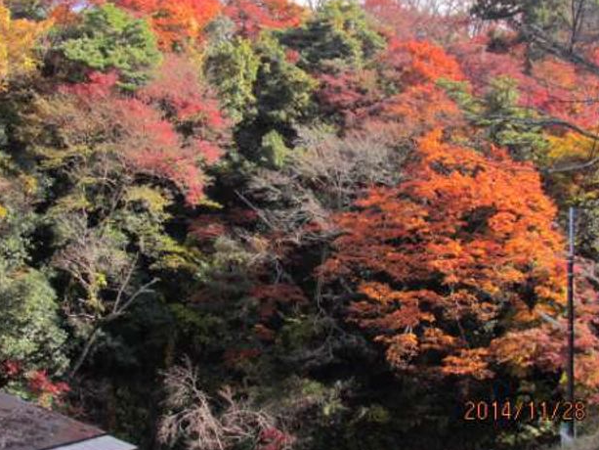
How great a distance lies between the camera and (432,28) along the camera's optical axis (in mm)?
22393

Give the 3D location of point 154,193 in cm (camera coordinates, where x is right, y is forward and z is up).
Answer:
(-317, 1391, 70)

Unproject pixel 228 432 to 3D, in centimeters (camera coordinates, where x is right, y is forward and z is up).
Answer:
(-131, 1188, -383)

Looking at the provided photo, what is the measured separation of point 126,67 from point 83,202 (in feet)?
10.6

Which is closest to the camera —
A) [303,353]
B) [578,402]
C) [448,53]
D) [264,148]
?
[578,402]

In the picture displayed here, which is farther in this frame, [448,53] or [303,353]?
[448,53]

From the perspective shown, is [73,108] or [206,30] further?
[206,30]

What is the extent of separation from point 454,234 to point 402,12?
1381 centimetres

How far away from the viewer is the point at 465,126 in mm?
12746

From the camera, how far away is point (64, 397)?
42.6 feet

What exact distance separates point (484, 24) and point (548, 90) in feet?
61.1

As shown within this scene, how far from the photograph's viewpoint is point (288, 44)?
17762 mm

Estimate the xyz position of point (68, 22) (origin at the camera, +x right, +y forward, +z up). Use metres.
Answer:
(-6.05, 16.54, 5.30)

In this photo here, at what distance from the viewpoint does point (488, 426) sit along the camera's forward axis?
13105 mm

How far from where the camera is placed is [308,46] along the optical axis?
17.5m

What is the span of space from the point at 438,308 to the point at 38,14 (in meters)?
13.3

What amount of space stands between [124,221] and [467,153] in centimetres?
750

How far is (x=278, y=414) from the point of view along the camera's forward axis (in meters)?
11.8

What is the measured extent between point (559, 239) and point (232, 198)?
7862 millimetres

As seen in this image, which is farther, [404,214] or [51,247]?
[51,247]

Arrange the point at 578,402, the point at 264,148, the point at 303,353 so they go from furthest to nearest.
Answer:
1. the point at 264,148
2. the point at 303,353
3. the point at 578,402

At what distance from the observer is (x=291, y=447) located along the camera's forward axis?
11937 millimetres

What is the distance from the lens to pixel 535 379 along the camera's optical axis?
12.5 metres
